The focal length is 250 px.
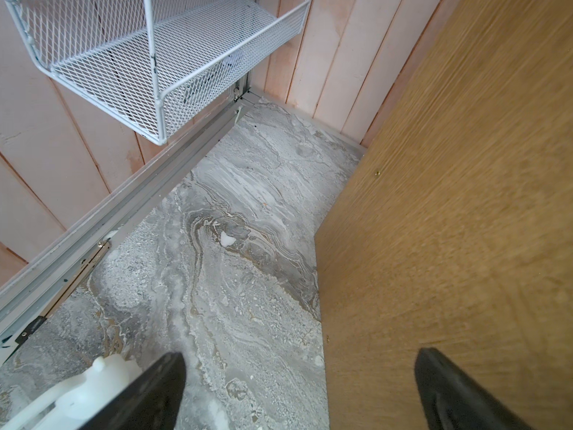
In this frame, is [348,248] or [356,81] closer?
[348,248]

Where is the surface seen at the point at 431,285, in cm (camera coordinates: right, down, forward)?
(8.6, 3.9, 14.0)

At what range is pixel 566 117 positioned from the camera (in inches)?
3.39

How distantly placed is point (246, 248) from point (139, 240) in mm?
125

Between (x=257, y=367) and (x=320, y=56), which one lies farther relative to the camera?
(x=320, y=56)

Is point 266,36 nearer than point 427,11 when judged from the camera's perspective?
Yes

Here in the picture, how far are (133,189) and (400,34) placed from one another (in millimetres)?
466

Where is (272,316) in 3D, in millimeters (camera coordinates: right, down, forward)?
(-16, 112, 289)

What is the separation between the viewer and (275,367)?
262mm

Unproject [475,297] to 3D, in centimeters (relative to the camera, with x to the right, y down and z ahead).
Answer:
(9.2, 3.8, 11.4)

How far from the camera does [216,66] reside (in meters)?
0.250

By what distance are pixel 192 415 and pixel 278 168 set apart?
1.036ft

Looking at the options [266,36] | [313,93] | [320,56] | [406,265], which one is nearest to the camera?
[406,265]

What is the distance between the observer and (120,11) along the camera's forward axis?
0.860 ft

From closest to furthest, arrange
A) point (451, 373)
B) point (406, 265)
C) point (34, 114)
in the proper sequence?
1. point (451, 373)
2. point (406, 265)
3. point (34, 114)

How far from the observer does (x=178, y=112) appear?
0.216m

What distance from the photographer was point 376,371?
182 mm

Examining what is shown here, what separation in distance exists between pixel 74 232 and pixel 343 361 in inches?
14.06

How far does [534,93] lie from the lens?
97 mm

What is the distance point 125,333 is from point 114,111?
19.6 cm

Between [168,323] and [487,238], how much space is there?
28.3 centimetres

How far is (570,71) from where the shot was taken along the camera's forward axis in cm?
8.6

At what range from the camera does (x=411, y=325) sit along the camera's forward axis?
15.3 centimetres
